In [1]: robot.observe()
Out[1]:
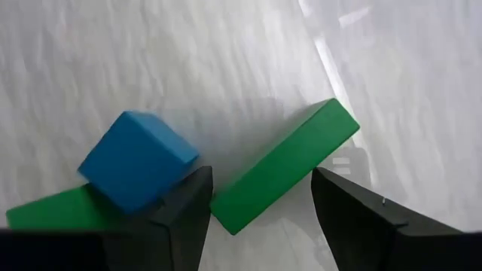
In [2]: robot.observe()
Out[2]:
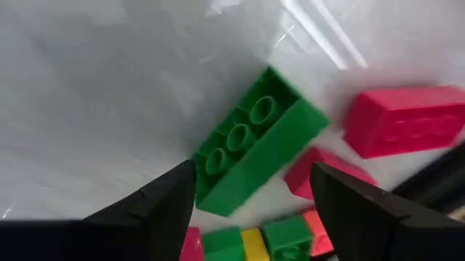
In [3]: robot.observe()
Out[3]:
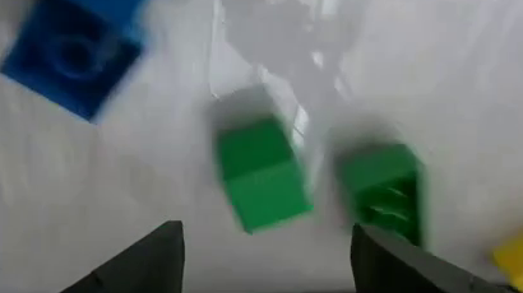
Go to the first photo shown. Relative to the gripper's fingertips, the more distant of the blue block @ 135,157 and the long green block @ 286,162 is the blue block.
